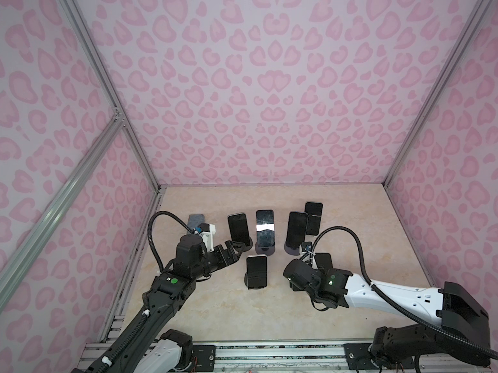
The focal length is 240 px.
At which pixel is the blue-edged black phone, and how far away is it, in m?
(296, 233), 0.916 m
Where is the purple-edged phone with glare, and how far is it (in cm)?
(265, 226), 94.2 cm
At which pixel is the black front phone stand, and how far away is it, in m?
(250, 287), 0.860 m
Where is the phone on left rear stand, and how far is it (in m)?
(238, 224), 0.913 m
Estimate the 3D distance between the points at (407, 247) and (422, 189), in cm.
25.5
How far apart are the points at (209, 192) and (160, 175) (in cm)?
25.5
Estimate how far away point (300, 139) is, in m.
1.071
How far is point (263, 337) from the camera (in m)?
0.794
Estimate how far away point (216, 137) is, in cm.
105.2
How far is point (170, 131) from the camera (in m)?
1.023
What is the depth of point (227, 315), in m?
0.835
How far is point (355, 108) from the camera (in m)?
0.967
